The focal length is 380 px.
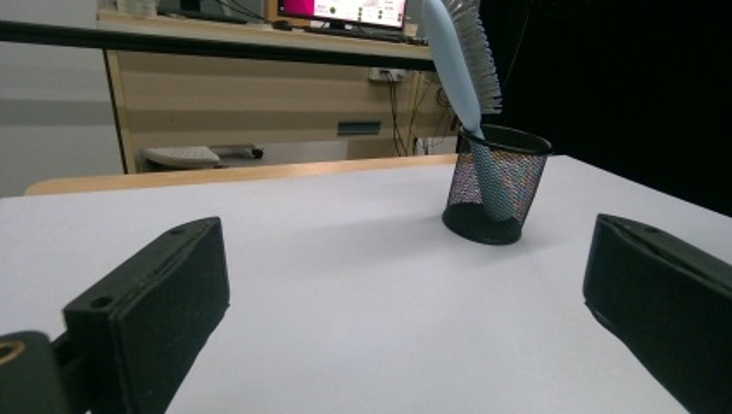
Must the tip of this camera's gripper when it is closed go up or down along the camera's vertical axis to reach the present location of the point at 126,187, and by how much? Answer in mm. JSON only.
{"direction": "up", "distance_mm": 30}

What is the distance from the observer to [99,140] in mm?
1199

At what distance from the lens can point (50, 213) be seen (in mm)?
320

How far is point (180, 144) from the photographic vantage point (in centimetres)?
136.8

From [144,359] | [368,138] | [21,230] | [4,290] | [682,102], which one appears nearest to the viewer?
[144,359]

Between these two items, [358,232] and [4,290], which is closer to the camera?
[4,290]

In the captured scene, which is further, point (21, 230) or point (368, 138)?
point (368, 138)

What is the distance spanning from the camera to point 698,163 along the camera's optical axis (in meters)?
1.133

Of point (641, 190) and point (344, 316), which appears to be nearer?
point (344, 316)

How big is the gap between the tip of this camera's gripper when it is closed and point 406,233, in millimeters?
253

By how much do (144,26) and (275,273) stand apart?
1172 mm

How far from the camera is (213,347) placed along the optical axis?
0.214m

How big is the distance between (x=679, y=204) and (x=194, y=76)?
135.6cm

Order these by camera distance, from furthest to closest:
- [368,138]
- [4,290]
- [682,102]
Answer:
[368,138] > [682,102] > [4,290]

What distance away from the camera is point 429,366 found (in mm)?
221

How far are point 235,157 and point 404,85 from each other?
1055 millimetres

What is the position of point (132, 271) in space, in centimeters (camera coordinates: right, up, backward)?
(-4.1, -1.1, -6.6)

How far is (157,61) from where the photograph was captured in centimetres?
120.6

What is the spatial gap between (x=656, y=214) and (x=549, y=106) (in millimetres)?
1257

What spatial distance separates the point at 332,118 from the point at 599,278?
1573 mm

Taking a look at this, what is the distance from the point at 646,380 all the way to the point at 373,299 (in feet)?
0.584

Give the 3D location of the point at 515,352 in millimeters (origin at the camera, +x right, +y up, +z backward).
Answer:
(95, -93, -239)

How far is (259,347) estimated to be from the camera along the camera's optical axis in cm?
21.9

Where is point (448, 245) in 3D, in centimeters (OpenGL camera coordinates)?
(7.6, -3.6, -35.3)

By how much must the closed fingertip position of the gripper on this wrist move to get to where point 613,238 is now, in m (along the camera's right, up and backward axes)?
(0.045, 0.000, 0.032)

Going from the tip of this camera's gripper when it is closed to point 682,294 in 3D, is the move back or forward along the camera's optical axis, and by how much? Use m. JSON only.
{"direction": "back", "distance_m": 0.047}

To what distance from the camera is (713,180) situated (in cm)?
110.2
